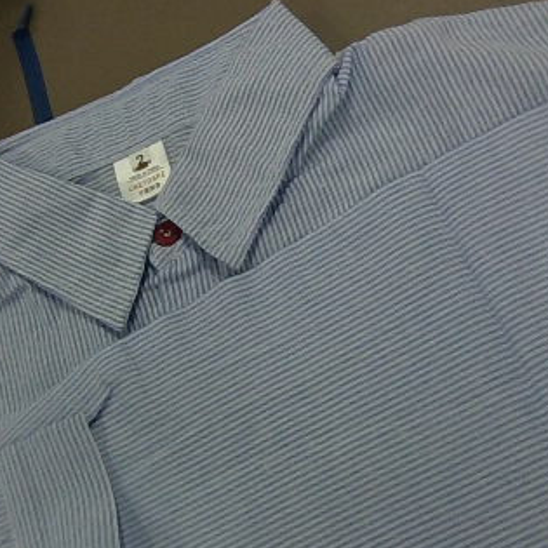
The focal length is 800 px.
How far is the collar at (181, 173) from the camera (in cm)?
36.2
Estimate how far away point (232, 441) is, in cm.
31.3
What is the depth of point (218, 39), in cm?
37.4
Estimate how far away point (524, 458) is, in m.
0.274
